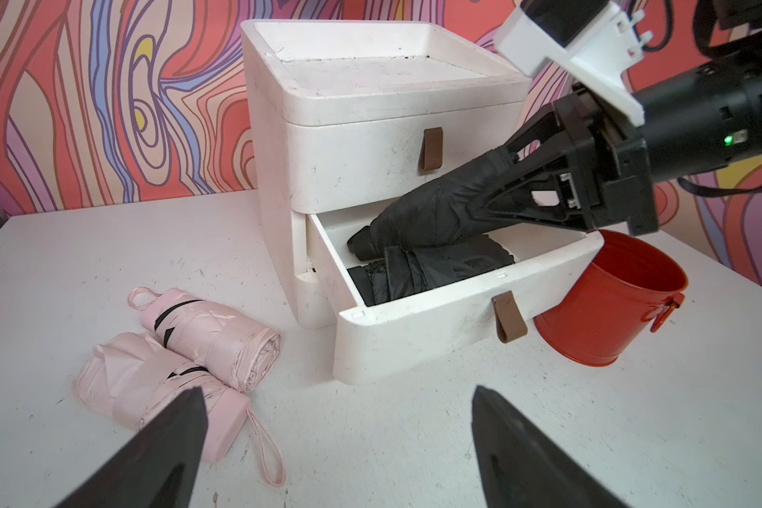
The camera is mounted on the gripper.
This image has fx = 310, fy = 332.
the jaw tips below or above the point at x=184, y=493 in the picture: above
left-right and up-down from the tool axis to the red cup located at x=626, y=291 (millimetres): 279 right, then 95 down
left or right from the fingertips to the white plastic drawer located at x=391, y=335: right
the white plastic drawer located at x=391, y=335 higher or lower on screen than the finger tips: higher
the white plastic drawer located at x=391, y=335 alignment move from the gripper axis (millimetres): 39 right, then 71 down
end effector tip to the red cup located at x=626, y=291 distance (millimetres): 345
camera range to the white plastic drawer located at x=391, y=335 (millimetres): 218
